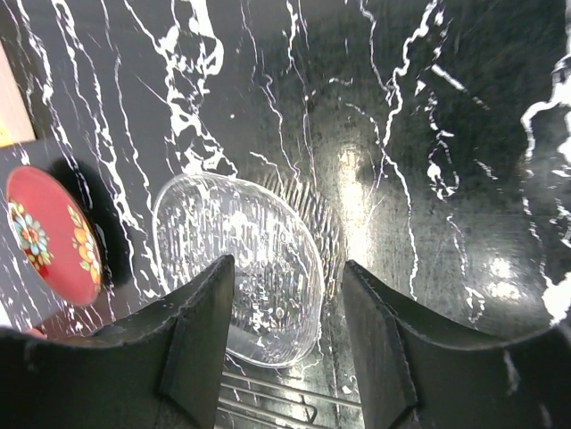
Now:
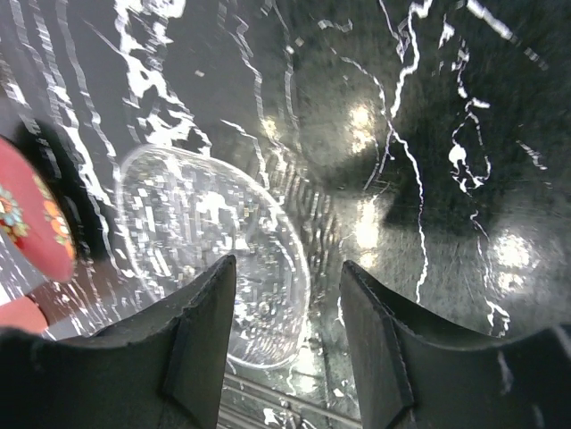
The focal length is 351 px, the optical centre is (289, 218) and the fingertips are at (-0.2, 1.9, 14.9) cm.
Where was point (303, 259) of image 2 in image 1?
[315, 265]
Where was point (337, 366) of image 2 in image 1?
[345, 363]
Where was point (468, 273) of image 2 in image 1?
[449, 264]
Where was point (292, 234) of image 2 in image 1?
[306, 243]
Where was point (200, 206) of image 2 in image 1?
[225, 225]
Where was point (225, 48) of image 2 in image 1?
[254, 97]
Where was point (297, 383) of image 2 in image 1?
[309, 382]
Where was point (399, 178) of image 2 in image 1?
[391, 191]
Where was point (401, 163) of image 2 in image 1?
[392, 179]
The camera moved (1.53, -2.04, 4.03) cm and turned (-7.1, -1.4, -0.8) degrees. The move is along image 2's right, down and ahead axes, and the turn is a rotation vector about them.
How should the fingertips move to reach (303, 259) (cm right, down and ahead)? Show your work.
Same point in image 1: (315, 265)
Lens distortion: small
With the camera's turn undone = (315, 265) rotated by (7.1, 1.4, 0.8) degrees = (323, 222)
Disparity in y = 222 − 259 = -37 px
Pixels from centre = 222 − 218 = 4 px
Depth = (focal length × move down − pixels from centre × move ahead) ÷ disparity = (351 × (-2.04) − 4 × 4.03) ÷ (-37) = (-716.04 − 16.12) ÷ (-37) = -732.16 ÷ (-37) = 19.8 cm
Right of the camera = (x − centre x) × depth ÷ focal length = (303 − 289) × 19.8 ÷ 351 = 0.8 cm
Down from the camera = (y − centre y) × depth ÷ focal length = (259 − 218) × 19.8 ÷ 351 = 2.3 cm
Offset = (right, down, depth) − fingertips = (0.8, 2.3, 19.8) − (-0.2, 1.9, 14.9) = (1.0, 0.4, 4.9) cm
If I closed now, would that point be between the fingertips? no
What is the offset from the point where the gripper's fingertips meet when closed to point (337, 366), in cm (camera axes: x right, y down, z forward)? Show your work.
Same point in image 1: (345, 363)
Lens distortion: small
With the camera's turn undone = (345, 363) rotated by (7.1, 1.4, 0.8) degrees = (350, 316)
Disparity in y = 316 − 366 = -50 px
Pixels from centre = 316 − 218 = 98 px
Depth = (focal length × move down − pixels from centre × move ahead) ÷ disparity = (351 × (-2.04) − 98 × 4.03) ÷ (-50) = (-716.04 − 394.94) ÷ (-50) = -1110.98 ÷ (-50) = 22.2 cm
Right of the camera ≈ 3.1 cm
Down from the camera ≈ 9.5 cm
Offset = (right, down, depth) − fingertips = (3.1, 9.5, 22.2) − (-0.2, 1.9, 14.9) = (3.3, 7.6, 7.3) cm
If I closed now, would that point be between the fingertips? no
